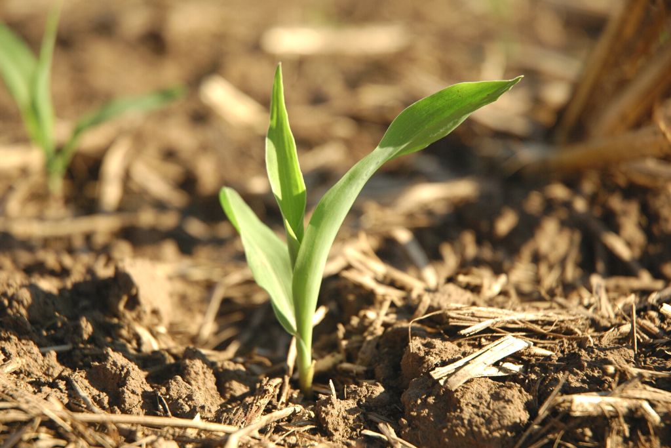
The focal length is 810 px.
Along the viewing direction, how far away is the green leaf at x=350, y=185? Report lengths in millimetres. 193mm.
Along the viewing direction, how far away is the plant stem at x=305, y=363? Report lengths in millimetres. 220mm.
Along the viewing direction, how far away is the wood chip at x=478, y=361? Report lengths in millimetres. 209mm.
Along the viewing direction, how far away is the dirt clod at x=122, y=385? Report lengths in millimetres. 213mm.
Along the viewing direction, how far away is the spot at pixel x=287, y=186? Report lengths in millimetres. 205mm.
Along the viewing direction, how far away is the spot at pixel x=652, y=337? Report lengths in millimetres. 215mm.
